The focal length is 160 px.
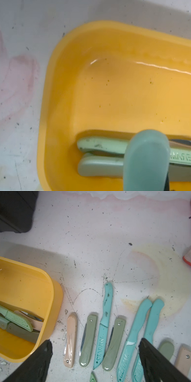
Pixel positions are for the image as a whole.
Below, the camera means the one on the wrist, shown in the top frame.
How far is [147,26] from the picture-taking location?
201 mm

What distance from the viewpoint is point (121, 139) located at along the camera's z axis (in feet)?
0.643

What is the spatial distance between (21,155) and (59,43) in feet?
0.464

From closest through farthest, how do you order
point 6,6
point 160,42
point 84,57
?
point 160,42
point 84,57
point 6,6

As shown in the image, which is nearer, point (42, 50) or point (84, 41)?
point (84, 41)

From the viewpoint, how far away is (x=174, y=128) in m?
0.197

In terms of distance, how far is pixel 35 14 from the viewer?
21.6 cm

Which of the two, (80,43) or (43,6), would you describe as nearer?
(80,43)

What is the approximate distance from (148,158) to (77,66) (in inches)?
5.54

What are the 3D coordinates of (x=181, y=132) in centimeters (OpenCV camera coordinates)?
(11.3, 4.6, 19.6)

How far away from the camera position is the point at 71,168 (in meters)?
0.192

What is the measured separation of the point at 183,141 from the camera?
19.3 cm

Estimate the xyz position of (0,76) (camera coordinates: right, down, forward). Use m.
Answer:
(-0.097, -0.018, 0.223)

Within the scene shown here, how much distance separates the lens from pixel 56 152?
17.5 cm

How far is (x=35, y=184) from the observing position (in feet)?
0.735

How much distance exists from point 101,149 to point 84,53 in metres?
0.102

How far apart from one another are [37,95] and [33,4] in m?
0.092

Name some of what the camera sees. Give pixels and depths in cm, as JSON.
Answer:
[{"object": "storage box", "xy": [144, 86], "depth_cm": 20.0}, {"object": "teal fruit knife", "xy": [145, 165], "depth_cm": 7.9}]
